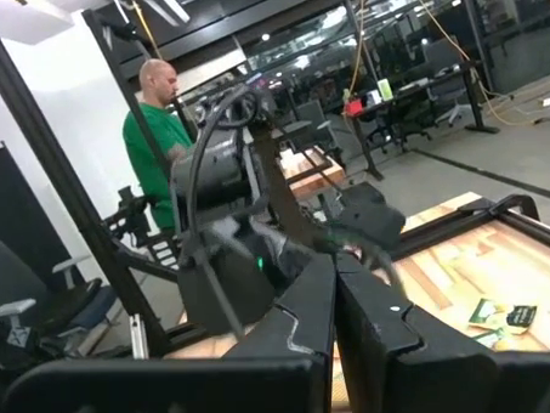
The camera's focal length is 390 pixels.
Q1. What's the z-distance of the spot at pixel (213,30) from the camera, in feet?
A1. 15.5

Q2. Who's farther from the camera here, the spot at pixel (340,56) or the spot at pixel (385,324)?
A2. spot at pixel (340,56)

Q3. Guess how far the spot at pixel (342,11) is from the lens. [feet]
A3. 15.2

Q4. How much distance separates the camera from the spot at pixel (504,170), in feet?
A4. 10.3

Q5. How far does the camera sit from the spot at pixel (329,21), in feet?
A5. 15.3

